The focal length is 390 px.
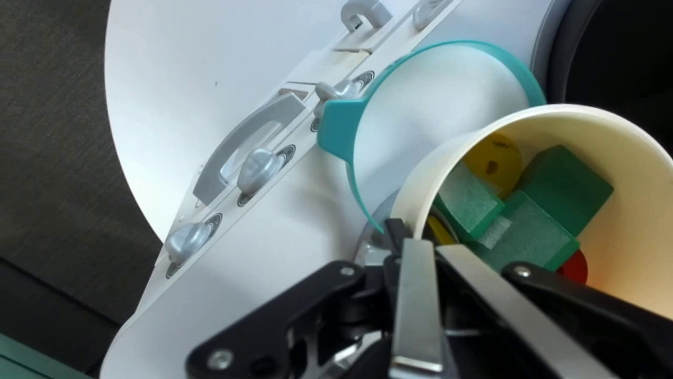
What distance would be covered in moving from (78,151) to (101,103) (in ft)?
0.62

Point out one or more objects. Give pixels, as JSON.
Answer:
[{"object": "teal ring", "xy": [341, 124]}]

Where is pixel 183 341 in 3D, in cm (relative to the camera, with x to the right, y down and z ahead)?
(-10.2, 9.9, 25.4)

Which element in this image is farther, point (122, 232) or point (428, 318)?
point (122, 232)

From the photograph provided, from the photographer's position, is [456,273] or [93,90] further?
[93,90]

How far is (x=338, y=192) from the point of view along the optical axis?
0.24 metres

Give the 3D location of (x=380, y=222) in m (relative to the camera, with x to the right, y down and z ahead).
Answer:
(0.027, 0.019, 0.241)

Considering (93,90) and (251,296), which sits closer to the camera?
(251,296)

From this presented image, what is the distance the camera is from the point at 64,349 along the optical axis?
5.073 feet

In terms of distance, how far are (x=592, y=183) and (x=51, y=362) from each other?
1.58 metres

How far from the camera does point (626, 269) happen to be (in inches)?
7.23

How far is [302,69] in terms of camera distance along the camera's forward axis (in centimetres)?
51.3

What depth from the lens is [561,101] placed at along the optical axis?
22.6cm

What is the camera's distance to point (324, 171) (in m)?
0.23

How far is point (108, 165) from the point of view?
52.69 inches

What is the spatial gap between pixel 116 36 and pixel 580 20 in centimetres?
59.0

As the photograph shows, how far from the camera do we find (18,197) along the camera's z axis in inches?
52.16

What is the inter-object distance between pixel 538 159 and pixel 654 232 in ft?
0.18
